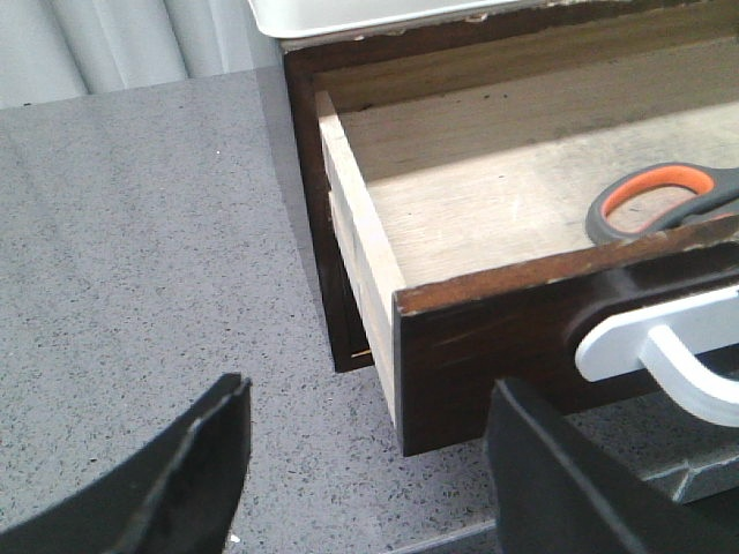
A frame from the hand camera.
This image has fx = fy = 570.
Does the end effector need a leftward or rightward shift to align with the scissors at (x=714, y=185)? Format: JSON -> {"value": "right"}
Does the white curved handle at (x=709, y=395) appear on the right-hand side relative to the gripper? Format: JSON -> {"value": true}
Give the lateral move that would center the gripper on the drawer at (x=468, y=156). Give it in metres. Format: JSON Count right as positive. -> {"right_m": 0.057}
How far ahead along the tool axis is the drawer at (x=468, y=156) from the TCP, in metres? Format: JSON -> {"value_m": 0.212}
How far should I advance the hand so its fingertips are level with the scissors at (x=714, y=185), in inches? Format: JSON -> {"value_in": 6.4}
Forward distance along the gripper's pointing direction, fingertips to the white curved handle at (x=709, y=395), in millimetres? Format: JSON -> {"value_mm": 35}
